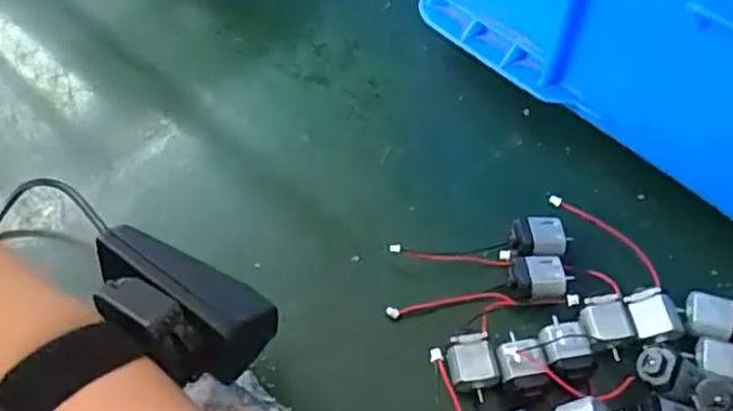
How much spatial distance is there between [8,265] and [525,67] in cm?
25.6

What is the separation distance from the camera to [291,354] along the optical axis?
0.981 feet

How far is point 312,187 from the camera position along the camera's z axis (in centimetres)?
35.0

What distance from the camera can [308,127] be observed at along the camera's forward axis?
14.69 inches

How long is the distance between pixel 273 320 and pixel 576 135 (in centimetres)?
19.0

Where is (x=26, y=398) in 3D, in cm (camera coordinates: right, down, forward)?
(-10.4, 5.9, 20.8)

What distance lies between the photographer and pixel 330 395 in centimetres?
29.0

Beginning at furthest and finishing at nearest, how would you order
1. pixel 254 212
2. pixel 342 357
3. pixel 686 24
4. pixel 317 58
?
pixel 317 58 > pixel 254 212 > pixel 342 357 > pixel 686 24

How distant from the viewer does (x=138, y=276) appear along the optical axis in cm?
24.8

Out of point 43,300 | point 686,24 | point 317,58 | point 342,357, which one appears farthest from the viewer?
point 317,58

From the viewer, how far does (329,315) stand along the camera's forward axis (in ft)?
1.01

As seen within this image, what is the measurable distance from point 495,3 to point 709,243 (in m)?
0.16

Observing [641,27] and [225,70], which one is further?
[225,70]

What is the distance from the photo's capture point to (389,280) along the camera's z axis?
313 mm

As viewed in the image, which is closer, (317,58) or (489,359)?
(489,359)

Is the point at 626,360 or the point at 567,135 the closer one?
the point at 626,360

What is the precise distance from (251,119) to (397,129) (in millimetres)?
82

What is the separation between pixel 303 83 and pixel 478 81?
101mm

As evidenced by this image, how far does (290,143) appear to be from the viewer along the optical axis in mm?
368

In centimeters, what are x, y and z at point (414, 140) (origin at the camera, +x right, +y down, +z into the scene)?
(2.6, -3.5, 36.4)

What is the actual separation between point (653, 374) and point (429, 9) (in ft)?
0.75

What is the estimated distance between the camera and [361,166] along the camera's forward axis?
1.167 ft

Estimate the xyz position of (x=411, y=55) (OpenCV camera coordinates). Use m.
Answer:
(0.026, -0.087, 0.391)
